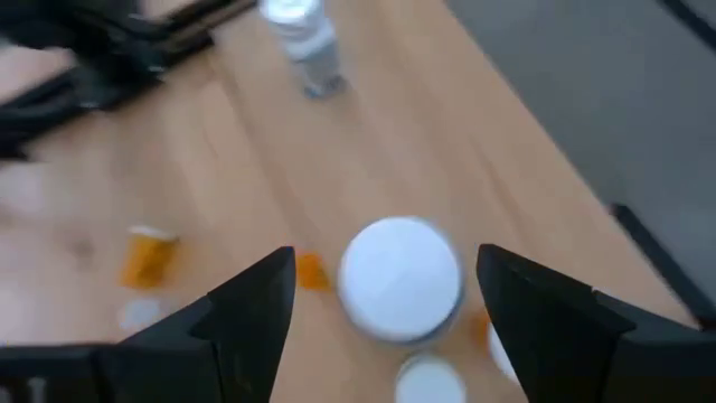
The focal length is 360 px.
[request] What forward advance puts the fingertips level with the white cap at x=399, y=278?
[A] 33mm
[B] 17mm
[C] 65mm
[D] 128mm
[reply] [C]
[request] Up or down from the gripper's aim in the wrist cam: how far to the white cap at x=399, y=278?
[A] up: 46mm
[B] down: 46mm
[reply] [B]
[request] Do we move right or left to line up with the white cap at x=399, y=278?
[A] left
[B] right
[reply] [B]
